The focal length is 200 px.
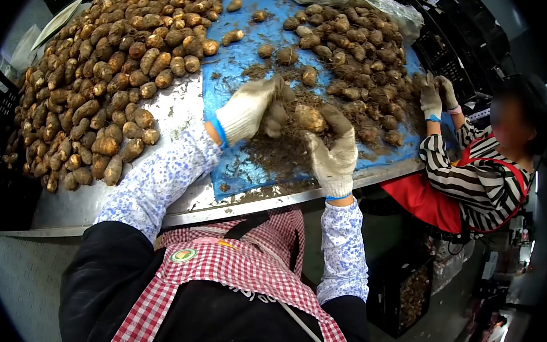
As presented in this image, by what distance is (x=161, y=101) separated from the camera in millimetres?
382

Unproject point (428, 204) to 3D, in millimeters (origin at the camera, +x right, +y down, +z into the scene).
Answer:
(580, 122, 552)

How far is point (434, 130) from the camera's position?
1.476 ft

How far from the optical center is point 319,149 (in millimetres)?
283

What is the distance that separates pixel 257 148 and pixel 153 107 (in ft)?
0.876

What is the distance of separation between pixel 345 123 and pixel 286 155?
166 millimetres

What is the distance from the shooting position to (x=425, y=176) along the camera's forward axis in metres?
0.561

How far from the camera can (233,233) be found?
39.9 cm

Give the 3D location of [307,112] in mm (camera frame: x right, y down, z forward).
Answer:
(48, -82, 267)

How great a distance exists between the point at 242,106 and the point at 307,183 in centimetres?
21.7

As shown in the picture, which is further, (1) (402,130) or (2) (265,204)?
(1) (402,130)

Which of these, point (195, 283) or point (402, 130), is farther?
point (402, 130)

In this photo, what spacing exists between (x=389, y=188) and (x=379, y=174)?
0.815 feet

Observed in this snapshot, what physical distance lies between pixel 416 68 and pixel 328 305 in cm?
99.2

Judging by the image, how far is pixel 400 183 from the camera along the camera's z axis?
1.980 feet

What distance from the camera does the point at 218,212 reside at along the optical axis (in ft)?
1.137

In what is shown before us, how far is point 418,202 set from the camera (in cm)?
57.0

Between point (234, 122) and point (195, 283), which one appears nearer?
point (195, 283)

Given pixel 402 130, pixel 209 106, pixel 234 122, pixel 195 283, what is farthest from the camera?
pixel 402 130

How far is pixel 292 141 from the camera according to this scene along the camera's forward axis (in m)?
0.400

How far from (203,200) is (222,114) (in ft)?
0.591

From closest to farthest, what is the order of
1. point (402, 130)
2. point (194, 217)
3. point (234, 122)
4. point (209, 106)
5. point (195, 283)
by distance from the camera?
point (195, 283) → point (234, 122) → point (194, 217) → point (209, 106) → point (402, 130)

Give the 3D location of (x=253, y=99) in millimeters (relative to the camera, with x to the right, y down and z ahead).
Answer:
(-30, -107, 280)
